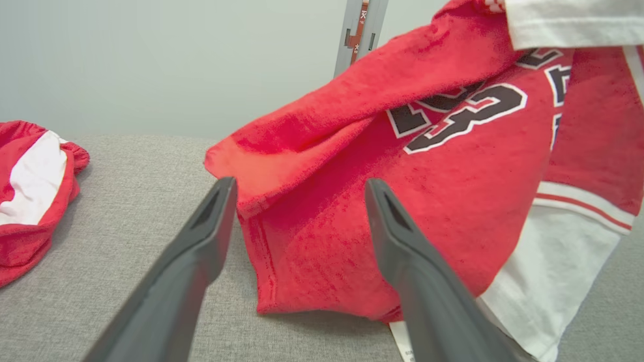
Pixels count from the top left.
Say which is nearer to the lens: point <79, 10> or point <116, 230>.
Answer:
Point <116, 230> is closer to the camera.
Please determine how far apart point <35, 66> and point <59, 61> are.
Answer:
Approximately 56 mm.
How much distance separates the camera from point <266, 3>?
Answer:
About 606 mm.
What's the depth to point <35, 66>?
Answer:
589 mm.
Roughly how far is point <266, 3> from point <10, 294> in the actual scene?
Answer:
Around 607 mm.
From the camera, how far is point <10, 294>?
Answer:
Depth: 186 mm.
When you look at this picture and think about how far things are from the camera, which would you say is nearer, point <59, 61> or point <468, 122>?
Answer:
Point <468, 122> is in front.
Please estimate how far point <468, 122> lies from point <116, 230>.
Answer:
They're about 269 mm apart.
